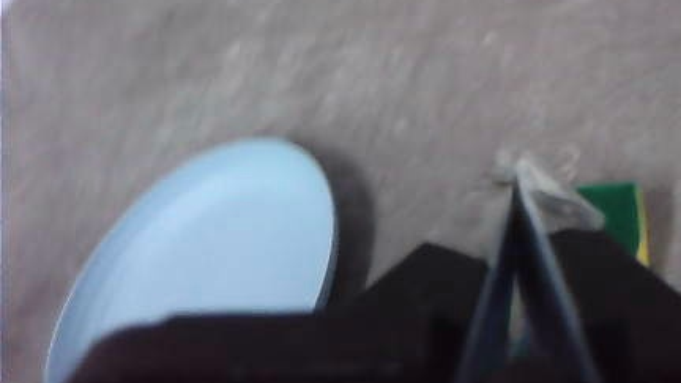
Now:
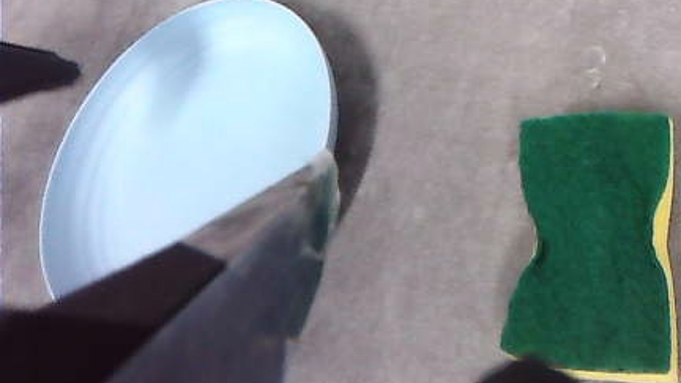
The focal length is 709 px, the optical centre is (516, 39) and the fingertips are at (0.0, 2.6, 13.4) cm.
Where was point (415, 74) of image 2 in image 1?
[408, 193]
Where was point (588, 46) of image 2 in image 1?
[562, 147]
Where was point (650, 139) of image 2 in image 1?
[621, 203]
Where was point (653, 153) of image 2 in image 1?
[625, 216]
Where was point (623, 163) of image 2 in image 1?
[600, 227]
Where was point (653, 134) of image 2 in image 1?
[624, 198]
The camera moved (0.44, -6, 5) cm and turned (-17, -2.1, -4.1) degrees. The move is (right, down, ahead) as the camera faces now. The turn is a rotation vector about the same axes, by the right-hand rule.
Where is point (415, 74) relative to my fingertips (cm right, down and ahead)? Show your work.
In image 1: (408, 193)
Lens distortion: small
Corrected for the turn = (408, 193) rotated by (17, 2.1, 4.1) degrees = (433, -27)
Parallax in y = -27 - 74 = -101 px
Pixels from centre = -27 - 39 = -66 px
Depth = (focal length · move down - pixels from centre · move ahead) / parallax = (709 · (-6) - (-66) · 5) / (-101) = (-4254 - (-330)) / (-101) = -3924 / (-101) = 38.9 cm
Right of the camera = (x - centre x) · depth / focal length = (415 - 516) · 38.9 / 709 = -5.5 cm
Down from the camera = (y - centre y) · depth / focal length = (74 - 39) · 38.9 / 709 = 1.9 cm
Offset = (right, down, depth) - fingertips = (-5.5, 1.9, 38.9) - (0.0, 2.6, 13.4) = (-5.5, -0.7, 25.5) cm
If I closed now, would that point be between the fingertips? no
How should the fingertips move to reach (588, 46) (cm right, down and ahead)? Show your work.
In image 1: (562, 147)
Lens distortion: small
Corrected for the turn = (562, 147) rotated by (17, 2.1, 4.1) degrees = (588, -61)
Parallax in y = -61 - 46 = -107 px
Pixels from centre = -61 - 39 = -100 px
Depth = (focal length · move down - pixels from centre · move ahead) / parallax = (709 · (-6) - (-100) · 5) / (-107) = (-4254 - (-500)) / (-107) = -3754 / (-107) = 35.1 cm
Right of the camera = (x - centre x) · depth / focal length = (588 - 516) · 35.1 / 709 = 3.6 cm
Down from the camera = (y - centre y) · depth / focal length = (46 - 39) · 35.1 / 709 = 0.3 cm
Offset = (right, down, depth) - fingertips = (3.6, 0.3, 35.1) - (0.0, 2.6, 13.4) = (3.6, -2.3, 21.7) cm
If I closed now, would that point be between the fingertips? no
